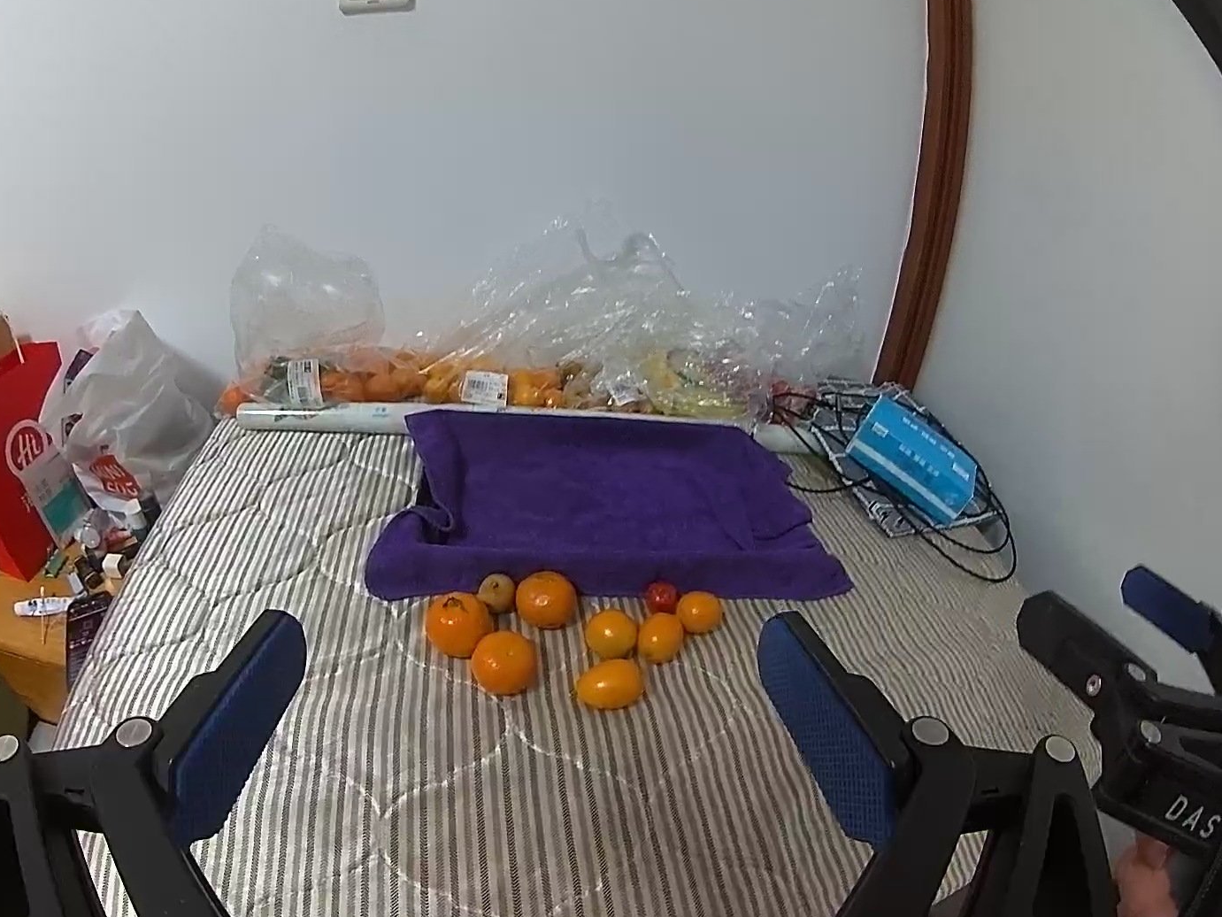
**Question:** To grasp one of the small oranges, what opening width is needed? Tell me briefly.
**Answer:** Looks like 4.1 cm.

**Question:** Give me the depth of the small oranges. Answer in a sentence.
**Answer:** It's about 31.4 cm away.

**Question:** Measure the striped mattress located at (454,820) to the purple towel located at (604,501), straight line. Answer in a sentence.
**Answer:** My estimate is 31.2 cm.

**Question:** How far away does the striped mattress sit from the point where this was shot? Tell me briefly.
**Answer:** Looks like 25.0 cm.

